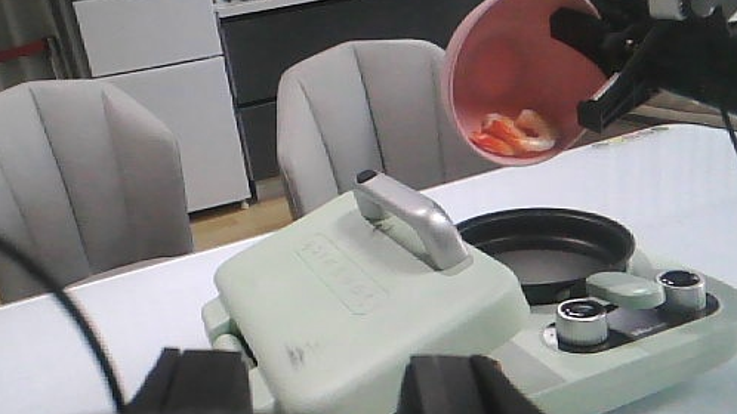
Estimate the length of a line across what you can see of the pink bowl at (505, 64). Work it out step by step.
Physical size ≈ 11.2 cm
Edge pixels: (443, 84), (594, 64)
Size in the image = √((594 − 443)² + (84 − 64)²) = 152 px
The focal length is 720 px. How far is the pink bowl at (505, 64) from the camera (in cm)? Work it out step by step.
Distance from the camera = focal length × physical size ÷ size in the image = 720 × 11.2 ÷ 152 = 53.1 cm
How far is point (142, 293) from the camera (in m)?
0.846
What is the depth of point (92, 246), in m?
1.747
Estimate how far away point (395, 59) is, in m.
1.492
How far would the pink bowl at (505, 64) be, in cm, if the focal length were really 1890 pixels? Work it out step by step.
Distance from the camera = focal length × physical size ÷ size in the image = 1890 × 11.2 ÷ 152 = 139.3 cm
